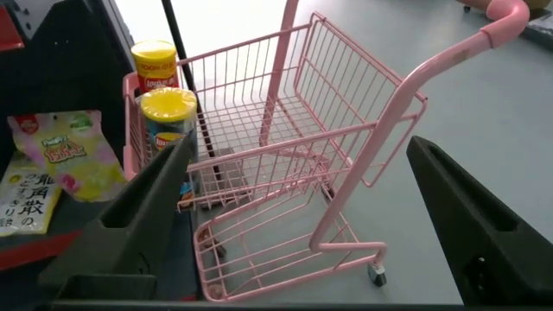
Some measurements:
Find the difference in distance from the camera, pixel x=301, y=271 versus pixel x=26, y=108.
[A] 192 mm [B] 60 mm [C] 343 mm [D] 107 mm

[C]

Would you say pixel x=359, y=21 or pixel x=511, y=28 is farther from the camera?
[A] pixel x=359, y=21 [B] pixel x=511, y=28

[A]

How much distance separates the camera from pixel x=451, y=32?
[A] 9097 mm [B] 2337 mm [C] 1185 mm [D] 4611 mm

[B]

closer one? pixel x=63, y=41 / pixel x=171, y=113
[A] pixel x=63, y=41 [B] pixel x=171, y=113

[B]

